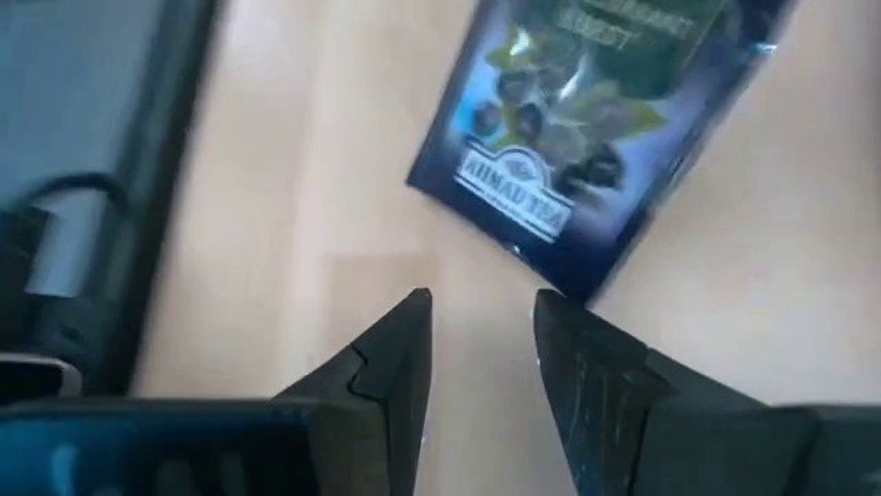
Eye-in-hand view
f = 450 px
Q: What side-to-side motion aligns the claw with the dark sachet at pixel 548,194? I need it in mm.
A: Something like 14 mm right.
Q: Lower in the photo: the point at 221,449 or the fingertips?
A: The point at 221,449 is lower in the photo.
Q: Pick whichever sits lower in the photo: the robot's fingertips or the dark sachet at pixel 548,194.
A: In the photo, the robot's fingertips appear lower than the dark sachet at pixel 548,194.
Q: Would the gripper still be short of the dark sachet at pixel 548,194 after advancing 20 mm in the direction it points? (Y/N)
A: N
